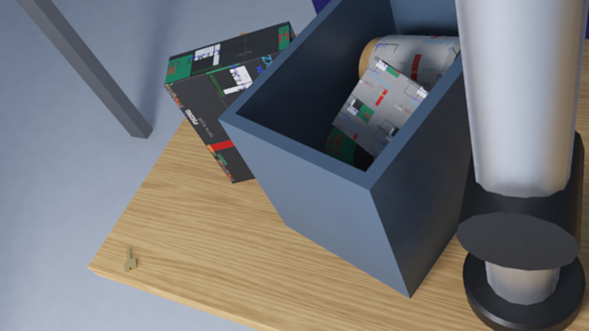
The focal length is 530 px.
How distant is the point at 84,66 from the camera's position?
1800mm

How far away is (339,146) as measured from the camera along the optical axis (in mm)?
635

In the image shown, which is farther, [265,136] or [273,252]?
[273,252]

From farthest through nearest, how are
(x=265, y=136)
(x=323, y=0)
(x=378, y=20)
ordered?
1. (x=323, y=0)
2. (x=378, y=20)
3. (x=265, y=136)

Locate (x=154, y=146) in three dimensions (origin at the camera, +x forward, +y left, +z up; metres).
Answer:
(2.043, 0.536, 0.074)

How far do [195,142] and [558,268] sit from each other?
582mm

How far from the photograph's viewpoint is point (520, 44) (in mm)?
281

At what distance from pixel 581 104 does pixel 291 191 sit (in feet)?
1.33

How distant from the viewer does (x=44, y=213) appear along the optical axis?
2.01 metres

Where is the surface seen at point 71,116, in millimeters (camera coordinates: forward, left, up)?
(2351, 983, 216)

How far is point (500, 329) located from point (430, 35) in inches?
14.57

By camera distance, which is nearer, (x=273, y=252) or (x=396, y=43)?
(x=396, y=43)

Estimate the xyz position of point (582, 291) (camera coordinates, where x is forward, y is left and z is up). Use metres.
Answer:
(0.521, -0.282, -0.123)

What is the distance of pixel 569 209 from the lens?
1.280 feet

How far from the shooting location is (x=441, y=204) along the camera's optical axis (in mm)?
573

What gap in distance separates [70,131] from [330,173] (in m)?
2.08

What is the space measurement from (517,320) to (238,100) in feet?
1.18

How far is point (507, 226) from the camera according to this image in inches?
15.71

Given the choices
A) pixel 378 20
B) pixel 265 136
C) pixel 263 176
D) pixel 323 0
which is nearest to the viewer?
pixel 265 136

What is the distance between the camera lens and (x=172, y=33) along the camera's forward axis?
250.3 cm

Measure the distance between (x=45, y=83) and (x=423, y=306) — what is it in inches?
97.89

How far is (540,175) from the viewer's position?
1.204ft
